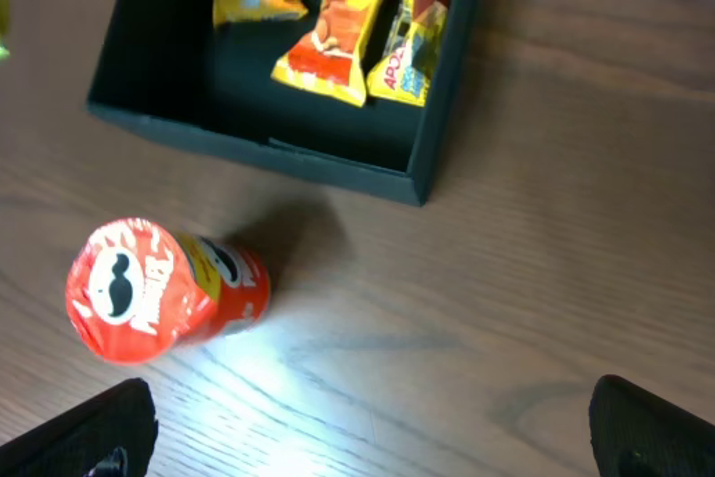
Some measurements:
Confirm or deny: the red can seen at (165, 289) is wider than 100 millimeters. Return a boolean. False
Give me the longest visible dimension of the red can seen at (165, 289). Looks like 10.1 centimeters.
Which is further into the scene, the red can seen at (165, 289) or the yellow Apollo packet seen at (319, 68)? That's the yellow Apollo packet.
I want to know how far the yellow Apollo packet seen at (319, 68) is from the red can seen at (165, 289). About 16.7 centimeters.
